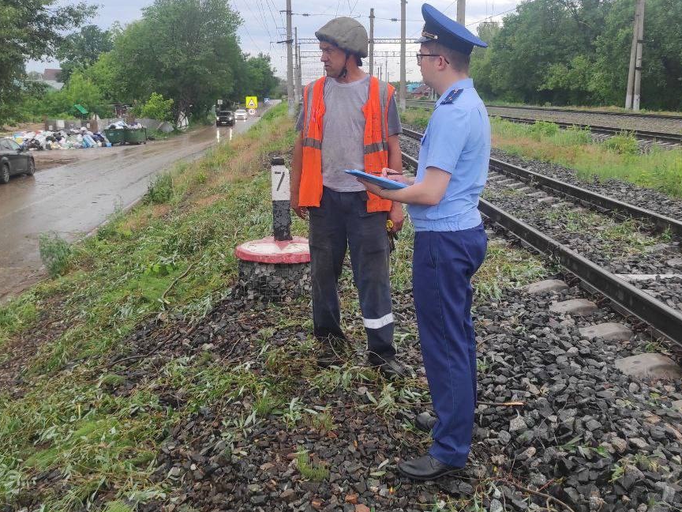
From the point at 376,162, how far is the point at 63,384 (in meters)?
2.89

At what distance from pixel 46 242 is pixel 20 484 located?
24.3 feet

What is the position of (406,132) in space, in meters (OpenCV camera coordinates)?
(2.50, -4.73, 25.06)

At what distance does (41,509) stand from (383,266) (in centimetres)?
214

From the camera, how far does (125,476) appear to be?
136 inches

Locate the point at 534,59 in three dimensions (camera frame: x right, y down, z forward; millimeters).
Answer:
(18205, -18416, 60691)

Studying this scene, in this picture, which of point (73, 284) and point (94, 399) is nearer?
point (94, 399)

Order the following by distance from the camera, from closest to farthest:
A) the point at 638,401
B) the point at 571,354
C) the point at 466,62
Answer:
1. the point at 466,62
2. the point at 638,401
3. the point at 571,354

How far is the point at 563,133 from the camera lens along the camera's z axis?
1978cm

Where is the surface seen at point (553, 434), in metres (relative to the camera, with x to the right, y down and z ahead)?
(1.07, 0.89, 3.37)

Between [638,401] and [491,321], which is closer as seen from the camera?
[638,401]

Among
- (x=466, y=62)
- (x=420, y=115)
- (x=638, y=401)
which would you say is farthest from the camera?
(x=420, y=115)

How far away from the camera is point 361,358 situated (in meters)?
4.35

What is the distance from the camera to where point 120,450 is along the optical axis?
365cm

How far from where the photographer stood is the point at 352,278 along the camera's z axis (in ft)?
21.2

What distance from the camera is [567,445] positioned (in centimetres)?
325

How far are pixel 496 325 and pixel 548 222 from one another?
4.10 m

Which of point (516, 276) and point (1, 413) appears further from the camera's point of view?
point (516, 276)

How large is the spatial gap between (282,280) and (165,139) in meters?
46.6

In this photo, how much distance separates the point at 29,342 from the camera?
22.7 ft

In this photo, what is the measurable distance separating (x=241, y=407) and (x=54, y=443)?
3.93 feet

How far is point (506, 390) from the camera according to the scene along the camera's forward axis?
3.90 metres

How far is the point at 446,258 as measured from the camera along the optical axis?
115 inches
